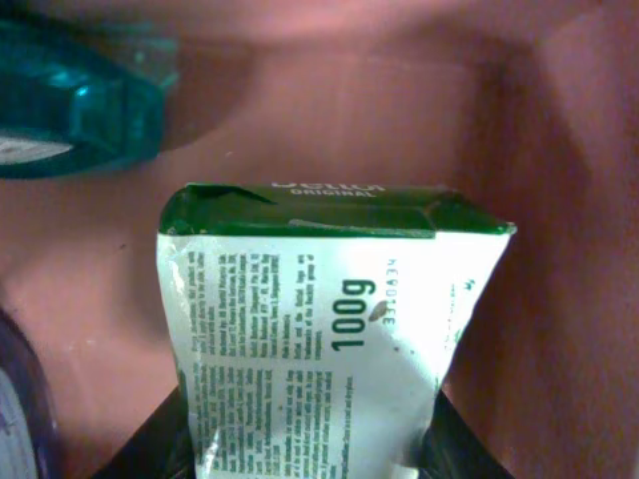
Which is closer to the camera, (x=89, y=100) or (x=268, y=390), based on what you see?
(x=268, y=390)

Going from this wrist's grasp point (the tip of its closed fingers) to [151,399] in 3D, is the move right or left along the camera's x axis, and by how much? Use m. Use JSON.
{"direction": "left", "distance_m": 0.052}

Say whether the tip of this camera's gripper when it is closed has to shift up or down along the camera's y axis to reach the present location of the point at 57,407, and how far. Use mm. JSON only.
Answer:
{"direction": "down", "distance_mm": 29}

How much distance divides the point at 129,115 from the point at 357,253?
0.089 meters

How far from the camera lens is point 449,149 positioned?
0.140 m

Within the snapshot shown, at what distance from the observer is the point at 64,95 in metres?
0.092

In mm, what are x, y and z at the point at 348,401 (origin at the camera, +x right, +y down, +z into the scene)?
(5, 27, 73)

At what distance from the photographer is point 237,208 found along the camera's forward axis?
6.7cm

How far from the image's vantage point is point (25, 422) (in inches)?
5.33

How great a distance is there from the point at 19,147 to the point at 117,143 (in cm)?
3.0

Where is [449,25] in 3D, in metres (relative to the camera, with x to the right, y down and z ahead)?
(0.034, -0.056, 0.116)

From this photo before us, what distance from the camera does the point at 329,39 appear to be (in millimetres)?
127

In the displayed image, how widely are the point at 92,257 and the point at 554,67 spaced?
0.150m

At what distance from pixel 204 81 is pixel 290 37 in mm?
32

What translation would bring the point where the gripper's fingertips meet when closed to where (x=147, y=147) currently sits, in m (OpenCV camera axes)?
(-0.045, -0.064, 0.037)

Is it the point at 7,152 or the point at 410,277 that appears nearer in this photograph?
the point at 410,277

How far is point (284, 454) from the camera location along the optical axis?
0.201ft

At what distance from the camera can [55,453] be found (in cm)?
15.1

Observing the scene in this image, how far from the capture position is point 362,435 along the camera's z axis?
7.6cm

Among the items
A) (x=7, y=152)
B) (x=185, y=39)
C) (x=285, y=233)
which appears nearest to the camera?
(x=285, y=233)

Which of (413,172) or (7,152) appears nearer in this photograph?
(7,152)

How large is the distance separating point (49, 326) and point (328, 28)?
0.456ft

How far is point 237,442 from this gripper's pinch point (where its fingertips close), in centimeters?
2.1

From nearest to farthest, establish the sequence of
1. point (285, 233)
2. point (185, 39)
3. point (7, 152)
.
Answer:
point (285, 233) → point (7, 152) → point (185, 39)

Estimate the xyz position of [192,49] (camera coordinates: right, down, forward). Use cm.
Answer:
(-4.2, -6.2, 13.8)

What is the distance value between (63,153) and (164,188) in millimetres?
39

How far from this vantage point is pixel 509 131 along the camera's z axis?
130 mm
